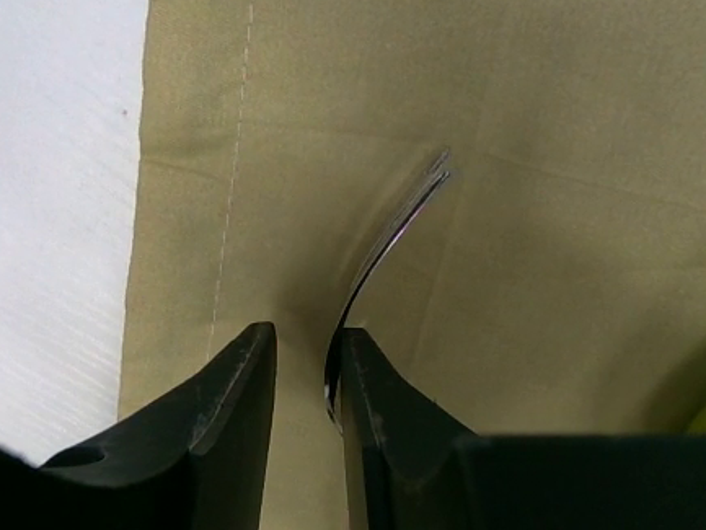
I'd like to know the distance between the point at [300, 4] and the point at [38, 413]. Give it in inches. about 5.3 inches
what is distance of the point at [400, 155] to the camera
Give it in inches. about 5.4 inches
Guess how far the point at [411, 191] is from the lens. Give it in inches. about 5.5 inches
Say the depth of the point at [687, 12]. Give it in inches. about 4.8 inches
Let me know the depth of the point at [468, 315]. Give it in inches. about 5.8 inches
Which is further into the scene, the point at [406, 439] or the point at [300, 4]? the point at [300, 4]
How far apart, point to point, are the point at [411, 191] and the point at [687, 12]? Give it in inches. about 2.5 inches
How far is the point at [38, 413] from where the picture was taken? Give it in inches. about 7.0 inches
